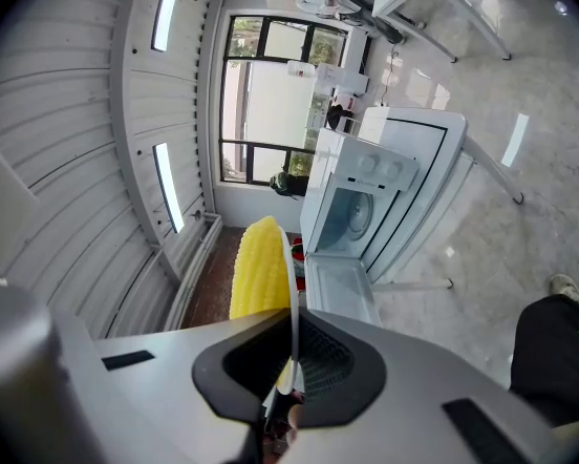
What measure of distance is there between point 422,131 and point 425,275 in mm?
1124

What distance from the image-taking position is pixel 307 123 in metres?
2.492

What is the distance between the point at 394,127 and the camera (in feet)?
1.492

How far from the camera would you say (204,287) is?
9.245 ft

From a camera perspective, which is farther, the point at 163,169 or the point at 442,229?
the point at 163,169

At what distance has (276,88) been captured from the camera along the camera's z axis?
97.53 inches

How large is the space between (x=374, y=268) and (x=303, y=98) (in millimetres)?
3456

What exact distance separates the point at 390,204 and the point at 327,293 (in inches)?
14.61

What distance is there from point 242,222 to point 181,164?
2089 mm

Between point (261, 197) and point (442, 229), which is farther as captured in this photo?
point (261, 197)

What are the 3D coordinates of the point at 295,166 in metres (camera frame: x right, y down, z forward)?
(0.125, -1.514, 3.505)

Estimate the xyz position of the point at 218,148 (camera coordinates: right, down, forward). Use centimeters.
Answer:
(-160.9, -187.4, 320.1)

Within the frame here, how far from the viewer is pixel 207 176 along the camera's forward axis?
3262 mm

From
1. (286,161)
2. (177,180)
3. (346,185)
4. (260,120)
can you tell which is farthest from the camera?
(286,161)

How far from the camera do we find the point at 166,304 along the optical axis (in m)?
2.272

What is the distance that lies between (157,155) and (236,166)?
89.73 inches

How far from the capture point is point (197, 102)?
2.246m

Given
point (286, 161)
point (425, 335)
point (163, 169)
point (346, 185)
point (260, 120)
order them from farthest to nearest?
point (286, 161) > point (260, 120) > point (163, 169) > point (425, 335) > point (346, 185)

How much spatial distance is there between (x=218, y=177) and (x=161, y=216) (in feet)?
6.020

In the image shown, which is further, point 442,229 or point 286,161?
point 286,161

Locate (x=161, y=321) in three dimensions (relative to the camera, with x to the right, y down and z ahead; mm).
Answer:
(-2143, 1475, 2031)

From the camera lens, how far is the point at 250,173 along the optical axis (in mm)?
3630

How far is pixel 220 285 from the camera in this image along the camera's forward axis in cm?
292.0
